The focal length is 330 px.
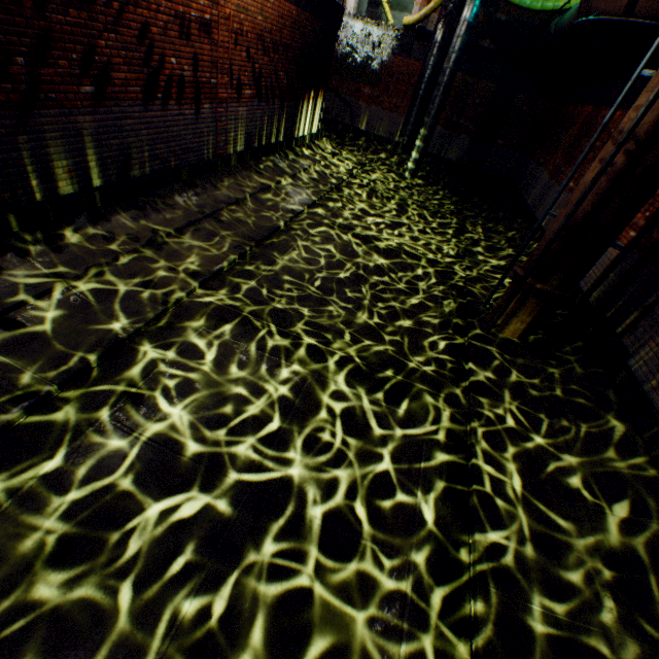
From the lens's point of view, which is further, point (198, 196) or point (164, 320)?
point (198, 196)

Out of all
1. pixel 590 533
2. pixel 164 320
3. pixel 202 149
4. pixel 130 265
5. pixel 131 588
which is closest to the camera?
pixel 131 588

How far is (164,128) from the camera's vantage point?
6844 mm

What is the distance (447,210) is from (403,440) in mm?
12160

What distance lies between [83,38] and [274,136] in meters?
7.20

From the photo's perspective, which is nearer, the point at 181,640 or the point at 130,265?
the point at 181,640

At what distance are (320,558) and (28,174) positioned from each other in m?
6.50

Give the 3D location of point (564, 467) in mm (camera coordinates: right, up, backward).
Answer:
(3138, -1847, -4395)

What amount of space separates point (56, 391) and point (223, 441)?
1.99 metres

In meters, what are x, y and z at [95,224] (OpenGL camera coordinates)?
(-4.00, 1.79, -5.63)

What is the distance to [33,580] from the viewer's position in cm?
275

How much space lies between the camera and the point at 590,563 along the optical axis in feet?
11.5

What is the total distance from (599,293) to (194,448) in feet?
27.4

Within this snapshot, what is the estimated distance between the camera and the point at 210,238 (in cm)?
703

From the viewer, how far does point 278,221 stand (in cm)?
864

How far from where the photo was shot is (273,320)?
5.75 meters

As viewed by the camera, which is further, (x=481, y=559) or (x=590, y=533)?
(x=590, y=533)

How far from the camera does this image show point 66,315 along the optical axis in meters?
4.50

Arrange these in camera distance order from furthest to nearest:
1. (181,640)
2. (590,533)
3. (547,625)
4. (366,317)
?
(366,317), (590,533), (547,625), (181,640)

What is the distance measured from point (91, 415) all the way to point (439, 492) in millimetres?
4207

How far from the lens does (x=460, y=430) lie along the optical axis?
16.0ft

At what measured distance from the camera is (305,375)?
508cm

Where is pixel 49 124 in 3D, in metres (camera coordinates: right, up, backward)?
(-4.12, 3.03, -4.86)
